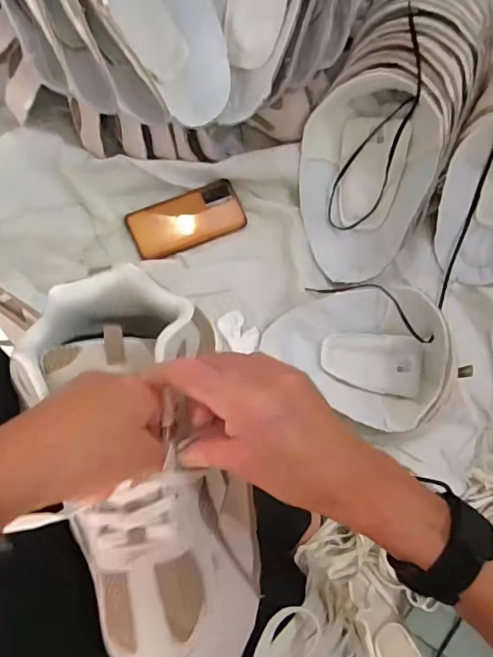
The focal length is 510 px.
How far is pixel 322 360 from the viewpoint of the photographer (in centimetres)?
72.4

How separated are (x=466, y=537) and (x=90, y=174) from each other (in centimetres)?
66.6

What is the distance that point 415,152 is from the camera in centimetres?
73.4

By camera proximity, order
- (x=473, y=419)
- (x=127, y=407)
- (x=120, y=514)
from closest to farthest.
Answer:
(x=127, y=407) < (x=120, y=514) < (x=473, y=419)

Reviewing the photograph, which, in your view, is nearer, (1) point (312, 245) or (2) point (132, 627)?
(2) point (132, 627)

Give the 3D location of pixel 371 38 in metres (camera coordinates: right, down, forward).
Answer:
(0.160, -0.361, 0.735)

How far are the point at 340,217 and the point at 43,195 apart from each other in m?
0.419

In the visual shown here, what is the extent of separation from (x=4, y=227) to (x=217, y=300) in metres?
0.307

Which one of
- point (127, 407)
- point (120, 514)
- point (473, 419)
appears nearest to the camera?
point (127, 407)

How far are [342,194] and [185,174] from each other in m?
0.225

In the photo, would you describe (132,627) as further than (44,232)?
No

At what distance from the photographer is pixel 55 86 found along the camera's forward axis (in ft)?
2.265

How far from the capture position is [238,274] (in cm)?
75.6

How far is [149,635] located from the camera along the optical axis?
0.265 meters

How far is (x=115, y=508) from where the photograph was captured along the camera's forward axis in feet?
0.949

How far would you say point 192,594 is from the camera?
280mm

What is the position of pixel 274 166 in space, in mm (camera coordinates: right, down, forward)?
(39, -220, 780)

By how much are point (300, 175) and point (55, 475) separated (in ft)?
2.120

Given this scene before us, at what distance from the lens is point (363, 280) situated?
0.765m

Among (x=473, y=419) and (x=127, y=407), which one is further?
(x=473, y=419)

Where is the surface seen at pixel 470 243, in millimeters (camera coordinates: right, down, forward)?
(331, -117, 791)

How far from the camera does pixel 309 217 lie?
0.787m

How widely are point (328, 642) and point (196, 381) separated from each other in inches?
7.80
